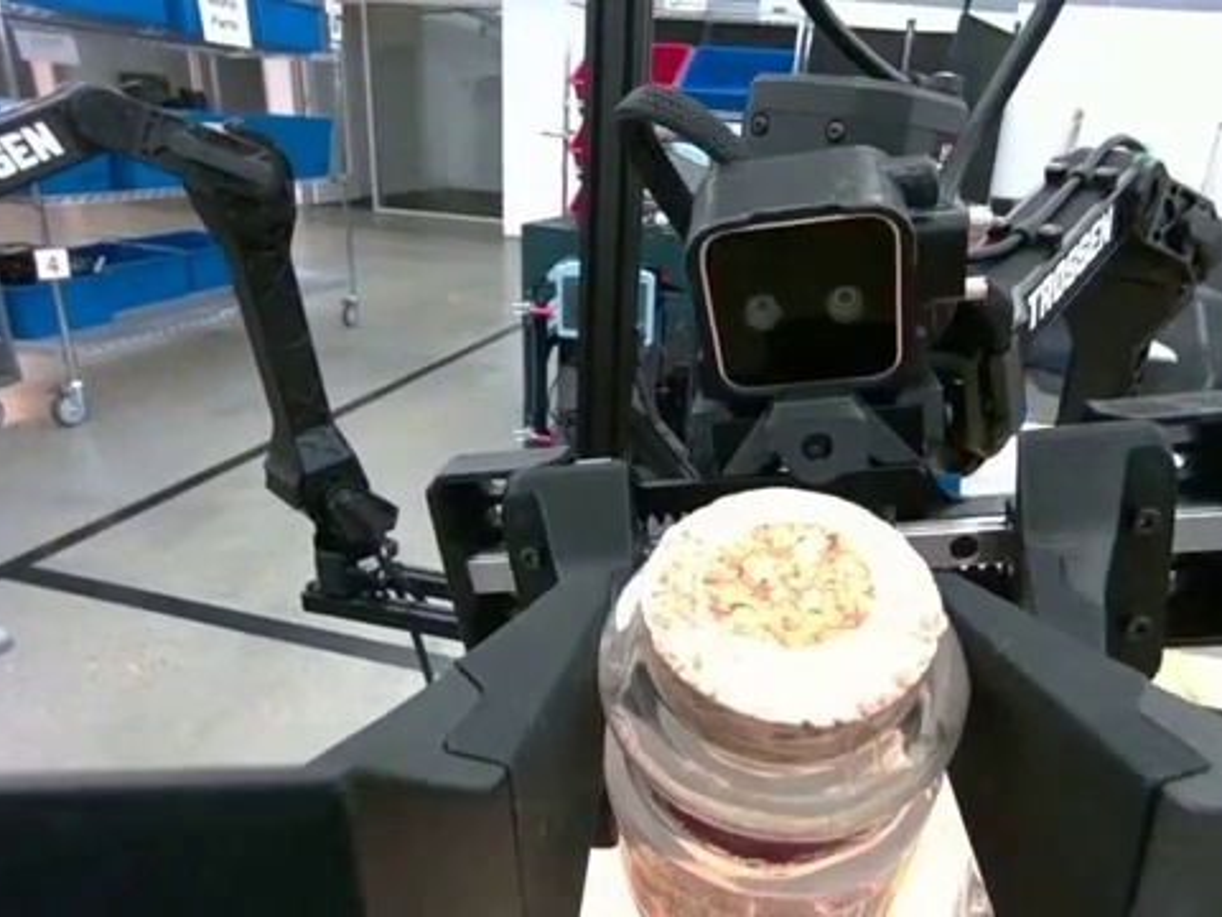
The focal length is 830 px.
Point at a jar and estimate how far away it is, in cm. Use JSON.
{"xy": [785, 683], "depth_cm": 7.6}
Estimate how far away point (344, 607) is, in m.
0.738
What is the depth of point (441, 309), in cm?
499.1
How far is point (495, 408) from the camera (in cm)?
345.2
